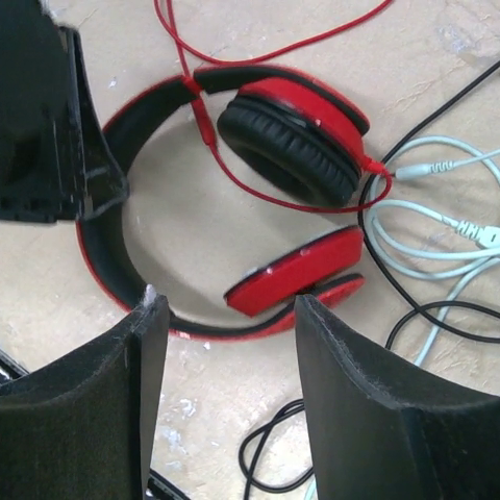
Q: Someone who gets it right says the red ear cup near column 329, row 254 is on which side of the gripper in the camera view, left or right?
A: right
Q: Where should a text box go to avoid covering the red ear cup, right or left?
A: left
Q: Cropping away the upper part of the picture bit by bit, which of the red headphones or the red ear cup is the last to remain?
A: the red ear cup
